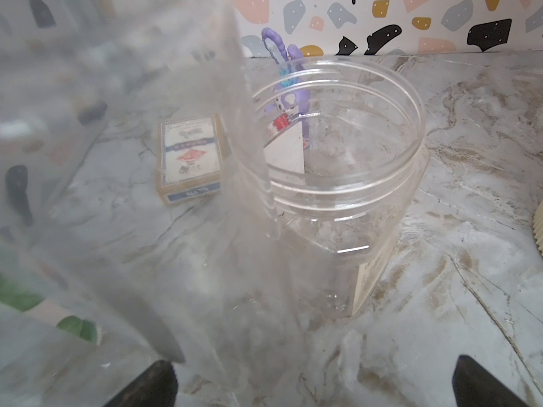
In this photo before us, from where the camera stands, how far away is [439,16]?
33.6cm

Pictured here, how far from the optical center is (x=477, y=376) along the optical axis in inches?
2.75

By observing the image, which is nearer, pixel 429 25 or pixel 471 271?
pixel 471 271

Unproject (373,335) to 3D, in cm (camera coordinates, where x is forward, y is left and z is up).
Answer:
(15.8, -6.2, -7.5)

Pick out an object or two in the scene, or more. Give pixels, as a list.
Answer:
- lidless clear jars [352,198]

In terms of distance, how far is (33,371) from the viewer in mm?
186

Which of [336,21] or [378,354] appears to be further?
[336,21]

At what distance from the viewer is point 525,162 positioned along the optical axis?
21.8 centimetres

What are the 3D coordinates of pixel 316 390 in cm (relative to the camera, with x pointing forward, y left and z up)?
(14.7, -2.5, -9.7)

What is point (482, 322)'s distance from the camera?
5.87 inches

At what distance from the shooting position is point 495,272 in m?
0.166

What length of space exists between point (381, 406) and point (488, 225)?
0.146 m

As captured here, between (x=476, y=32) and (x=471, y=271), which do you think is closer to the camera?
(x=471, y=271)

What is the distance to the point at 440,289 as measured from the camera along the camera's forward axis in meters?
0.166

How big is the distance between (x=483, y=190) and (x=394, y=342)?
0.479ft

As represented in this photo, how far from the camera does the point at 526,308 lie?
0.487ft

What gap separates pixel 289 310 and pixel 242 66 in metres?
0.320

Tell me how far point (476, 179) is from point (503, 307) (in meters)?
0.108
